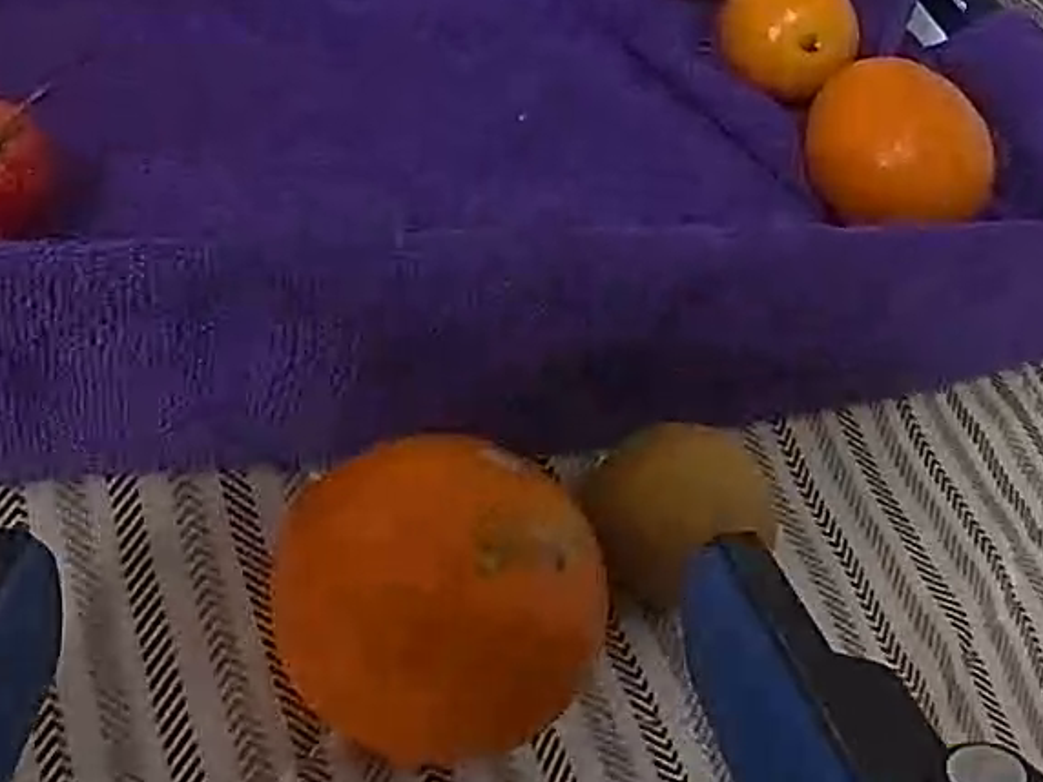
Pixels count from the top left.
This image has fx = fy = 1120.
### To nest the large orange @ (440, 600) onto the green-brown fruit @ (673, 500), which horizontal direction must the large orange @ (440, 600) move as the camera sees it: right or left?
Right.

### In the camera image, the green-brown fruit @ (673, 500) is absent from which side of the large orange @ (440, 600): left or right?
Left.

